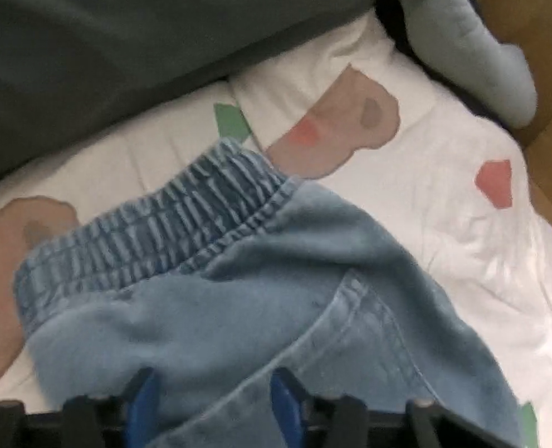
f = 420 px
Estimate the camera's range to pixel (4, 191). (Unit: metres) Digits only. 0.243
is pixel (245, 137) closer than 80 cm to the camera yes
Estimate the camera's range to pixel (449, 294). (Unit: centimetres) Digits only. 32.0
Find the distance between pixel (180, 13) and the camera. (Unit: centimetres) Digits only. 26.8
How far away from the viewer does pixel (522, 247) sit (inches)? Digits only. 15.6
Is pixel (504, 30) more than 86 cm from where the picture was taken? no
